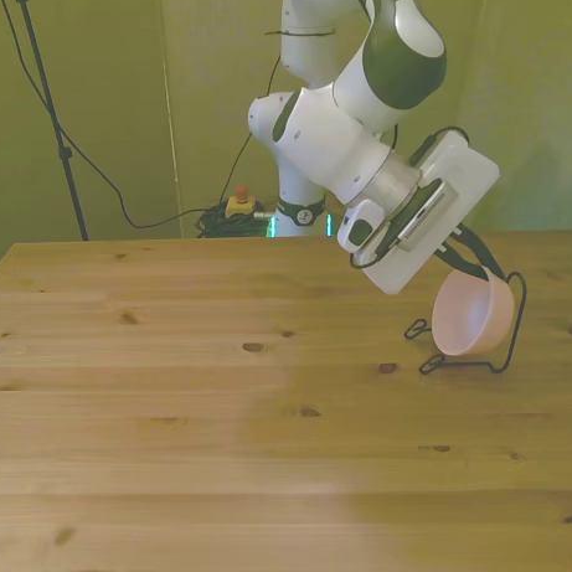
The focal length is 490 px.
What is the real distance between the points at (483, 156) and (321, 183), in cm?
18.7
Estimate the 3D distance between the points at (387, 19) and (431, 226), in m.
0.24
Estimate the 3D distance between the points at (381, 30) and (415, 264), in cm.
27.2
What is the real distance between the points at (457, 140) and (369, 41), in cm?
15.8
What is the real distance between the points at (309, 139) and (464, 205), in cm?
20.4
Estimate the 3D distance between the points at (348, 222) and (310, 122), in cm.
13.4
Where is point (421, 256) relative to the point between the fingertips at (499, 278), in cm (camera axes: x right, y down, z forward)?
-10.5, -2.8, -1.6
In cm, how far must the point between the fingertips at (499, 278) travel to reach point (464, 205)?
11.3
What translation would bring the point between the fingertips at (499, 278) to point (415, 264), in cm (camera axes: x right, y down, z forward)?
-11.2, -1.7, -1.2
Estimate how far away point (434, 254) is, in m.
0.61
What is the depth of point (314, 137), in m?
0.56
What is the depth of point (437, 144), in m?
0.59
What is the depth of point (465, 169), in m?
0.58
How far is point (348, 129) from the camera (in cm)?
56.3
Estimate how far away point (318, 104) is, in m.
0.57
